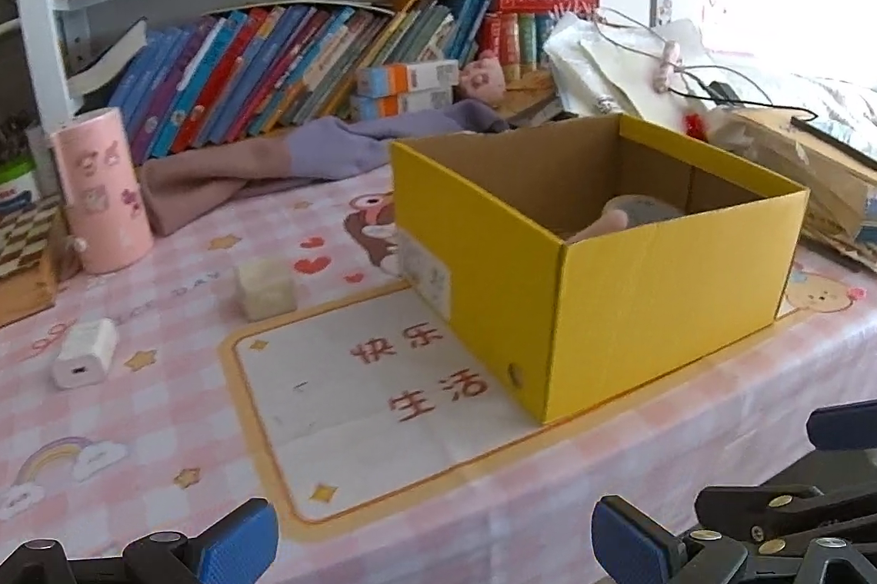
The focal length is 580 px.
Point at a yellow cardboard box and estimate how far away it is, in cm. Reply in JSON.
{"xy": [595, 267], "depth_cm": 26.8}
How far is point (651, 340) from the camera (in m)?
0.33
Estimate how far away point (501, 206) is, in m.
0.29
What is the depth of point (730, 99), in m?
0.65
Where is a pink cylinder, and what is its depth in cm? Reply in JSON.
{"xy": [101, 190], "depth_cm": 46.5}
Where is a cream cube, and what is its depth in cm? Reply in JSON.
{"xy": [264, 290], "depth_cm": 41.4}
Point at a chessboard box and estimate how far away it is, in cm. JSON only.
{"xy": [2, 267], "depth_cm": 45.0}
